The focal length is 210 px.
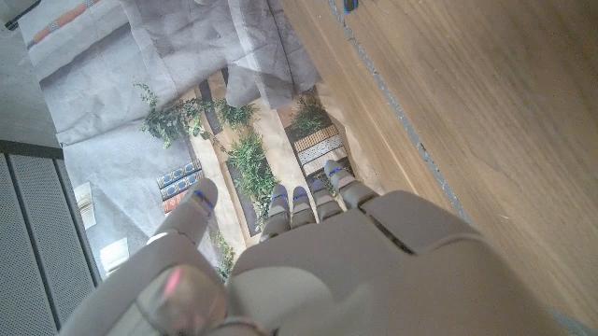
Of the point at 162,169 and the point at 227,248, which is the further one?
the point at 162,169

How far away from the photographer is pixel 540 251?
17.6cm

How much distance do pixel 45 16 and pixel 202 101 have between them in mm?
676

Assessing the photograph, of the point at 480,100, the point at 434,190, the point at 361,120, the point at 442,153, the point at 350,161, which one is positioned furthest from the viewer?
the point at 350,161

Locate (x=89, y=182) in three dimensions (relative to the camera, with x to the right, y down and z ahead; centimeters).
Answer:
(-64.1, 2.8, 65.5)

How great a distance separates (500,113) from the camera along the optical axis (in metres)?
0.150

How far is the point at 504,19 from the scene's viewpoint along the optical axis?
0.121 m

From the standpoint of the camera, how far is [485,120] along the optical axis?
0.539 ft

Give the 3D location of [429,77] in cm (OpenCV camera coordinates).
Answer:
(12.8, -8.3, 19.9)

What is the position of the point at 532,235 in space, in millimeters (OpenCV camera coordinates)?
(199, 48, 175)

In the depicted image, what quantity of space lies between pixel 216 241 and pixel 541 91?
60.0cm

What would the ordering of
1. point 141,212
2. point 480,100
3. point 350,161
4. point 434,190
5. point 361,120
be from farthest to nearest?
1. point 141,212
2. point 350,161
3. point 361,120
4. point 434,190
5. point 480,100

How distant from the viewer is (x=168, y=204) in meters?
0.596

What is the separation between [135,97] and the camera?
682mm

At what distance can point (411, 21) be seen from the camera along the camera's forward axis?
186 millimetres

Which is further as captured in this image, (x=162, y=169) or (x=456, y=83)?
(x=162, y=169)

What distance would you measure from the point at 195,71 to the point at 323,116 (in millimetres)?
429

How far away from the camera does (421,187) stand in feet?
1.065

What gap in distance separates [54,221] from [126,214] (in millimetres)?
864

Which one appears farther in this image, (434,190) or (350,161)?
(350,161)

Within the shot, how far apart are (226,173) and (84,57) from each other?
24.73 inches

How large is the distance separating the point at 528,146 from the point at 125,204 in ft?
2.704

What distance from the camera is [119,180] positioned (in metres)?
0.637
